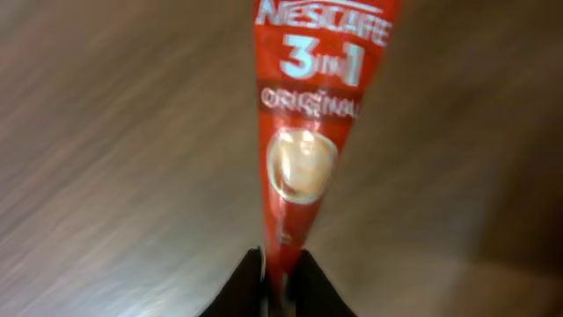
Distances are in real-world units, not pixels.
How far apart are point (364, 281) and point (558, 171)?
0.346 ft

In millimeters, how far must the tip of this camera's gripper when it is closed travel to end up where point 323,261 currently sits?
63

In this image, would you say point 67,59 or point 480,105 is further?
point 67,59

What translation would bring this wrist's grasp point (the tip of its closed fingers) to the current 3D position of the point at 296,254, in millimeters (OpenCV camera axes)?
(4, -11, -24)

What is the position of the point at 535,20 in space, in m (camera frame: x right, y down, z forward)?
(0.130, -0.070, 0.144)

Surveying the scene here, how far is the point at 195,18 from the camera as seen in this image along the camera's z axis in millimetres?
185

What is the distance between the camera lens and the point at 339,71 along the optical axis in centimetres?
6.0

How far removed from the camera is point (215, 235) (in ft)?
0.538

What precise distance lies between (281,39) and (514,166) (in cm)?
14.1

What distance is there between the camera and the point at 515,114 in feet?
0.461

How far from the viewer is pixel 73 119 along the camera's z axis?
195 millimetres

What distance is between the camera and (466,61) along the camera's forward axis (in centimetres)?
14.8

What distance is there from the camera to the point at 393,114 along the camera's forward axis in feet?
0.499

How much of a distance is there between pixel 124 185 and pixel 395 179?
0.532ft

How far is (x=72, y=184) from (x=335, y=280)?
0.583 feet

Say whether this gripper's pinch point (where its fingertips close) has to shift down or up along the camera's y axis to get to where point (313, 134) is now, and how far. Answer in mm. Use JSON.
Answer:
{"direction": "up", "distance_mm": 40}

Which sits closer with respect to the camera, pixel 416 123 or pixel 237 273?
pixel 237 273

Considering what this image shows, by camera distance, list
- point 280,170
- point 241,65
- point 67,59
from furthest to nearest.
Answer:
point 67,59, point 241,65, point 280,170

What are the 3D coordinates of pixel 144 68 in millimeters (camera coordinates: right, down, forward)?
(-89, -59, 188)

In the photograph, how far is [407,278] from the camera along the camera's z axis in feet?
0.463

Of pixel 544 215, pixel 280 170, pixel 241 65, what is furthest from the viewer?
pixel 241 65

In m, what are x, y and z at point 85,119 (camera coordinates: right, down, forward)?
(-0.131, -0.026, 0.193)

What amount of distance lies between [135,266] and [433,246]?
16.8 centimetres

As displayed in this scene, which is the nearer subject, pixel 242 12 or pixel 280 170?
pixel 280 170

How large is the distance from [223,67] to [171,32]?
1.82 inches

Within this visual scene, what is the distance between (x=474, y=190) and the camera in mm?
140

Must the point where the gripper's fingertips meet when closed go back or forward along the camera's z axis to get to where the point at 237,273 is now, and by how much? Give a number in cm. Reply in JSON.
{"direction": "back", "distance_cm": 2.1}
